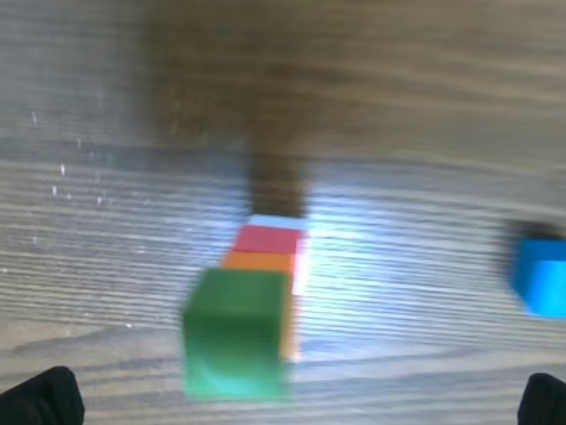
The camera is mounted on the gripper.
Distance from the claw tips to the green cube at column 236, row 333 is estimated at 23 millimetres.
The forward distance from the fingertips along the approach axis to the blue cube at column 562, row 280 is 88 millimetres.
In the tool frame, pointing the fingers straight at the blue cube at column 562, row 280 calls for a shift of 107 millimetres to the right and 23 millimetres down.
